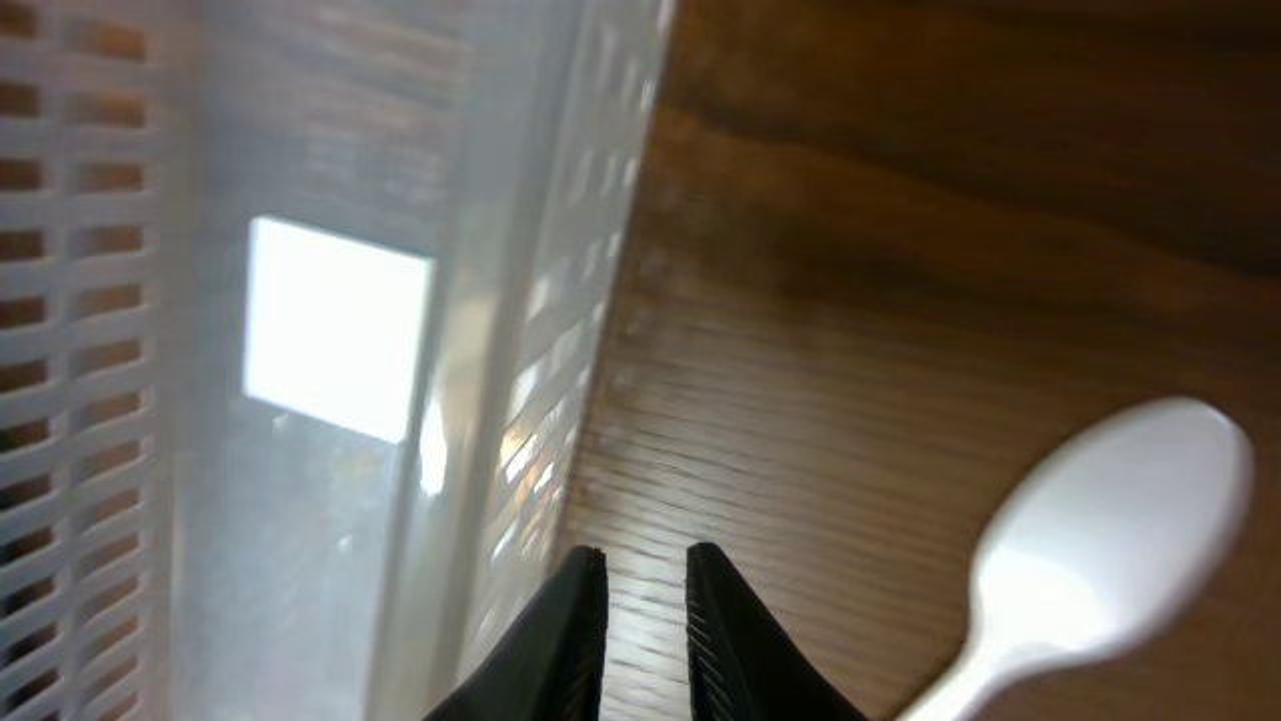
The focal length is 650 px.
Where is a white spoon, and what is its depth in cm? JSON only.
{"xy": [1109, 533], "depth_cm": 13.3}
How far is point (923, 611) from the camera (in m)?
0.146
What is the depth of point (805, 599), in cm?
15.1
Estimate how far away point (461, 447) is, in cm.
15.6
